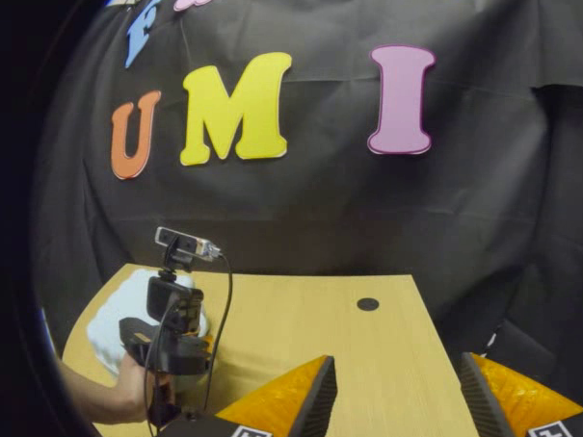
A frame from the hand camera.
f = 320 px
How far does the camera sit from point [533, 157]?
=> 607 mm.
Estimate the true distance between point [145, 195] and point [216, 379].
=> 614 mm.
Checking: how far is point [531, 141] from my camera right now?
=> 596 mm.
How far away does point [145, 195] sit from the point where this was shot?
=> 841 mm.
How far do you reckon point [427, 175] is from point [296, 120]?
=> 353 mm.
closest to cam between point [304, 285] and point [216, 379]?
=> Point [216, 379].
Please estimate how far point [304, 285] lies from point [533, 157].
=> 731 mm.
